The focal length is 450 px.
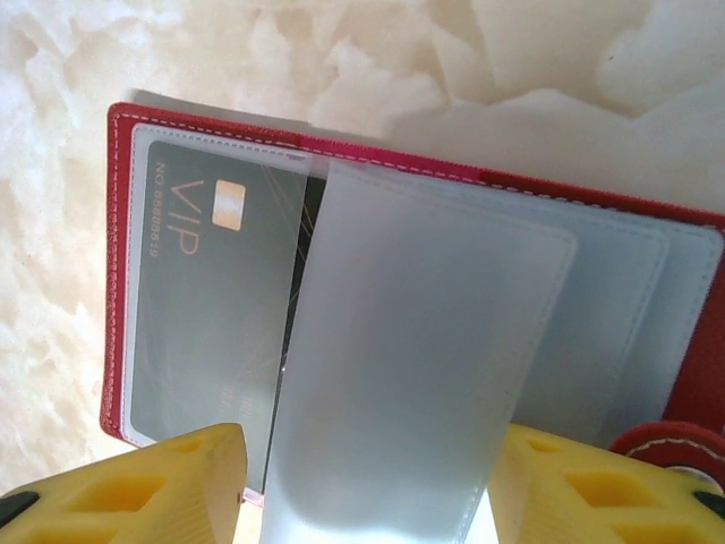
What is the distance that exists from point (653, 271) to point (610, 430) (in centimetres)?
3.2

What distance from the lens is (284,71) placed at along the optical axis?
0.105 meters

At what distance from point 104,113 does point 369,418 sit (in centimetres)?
11.6

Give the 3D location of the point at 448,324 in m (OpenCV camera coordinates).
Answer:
(0.016, 0.009, 0.086)

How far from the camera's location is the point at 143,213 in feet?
0.395

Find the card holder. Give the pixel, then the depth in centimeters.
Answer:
[112, 283], 13.3 centimeters

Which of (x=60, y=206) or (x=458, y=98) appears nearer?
(x=458, y=98)

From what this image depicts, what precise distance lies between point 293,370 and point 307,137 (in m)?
0.054

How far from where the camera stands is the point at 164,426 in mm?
133

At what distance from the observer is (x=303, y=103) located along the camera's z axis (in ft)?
0.345

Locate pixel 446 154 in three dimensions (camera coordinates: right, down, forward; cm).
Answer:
(1.8, -2.6, 9.5)

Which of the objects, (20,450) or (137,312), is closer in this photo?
(137,312)

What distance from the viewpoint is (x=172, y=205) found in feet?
0.380

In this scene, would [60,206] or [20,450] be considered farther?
[20,450]

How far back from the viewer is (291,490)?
4.04 inches

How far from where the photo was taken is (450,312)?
86 millimetres

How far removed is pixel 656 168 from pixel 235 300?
9.6 cm

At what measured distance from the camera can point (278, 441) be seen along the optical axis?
107mm
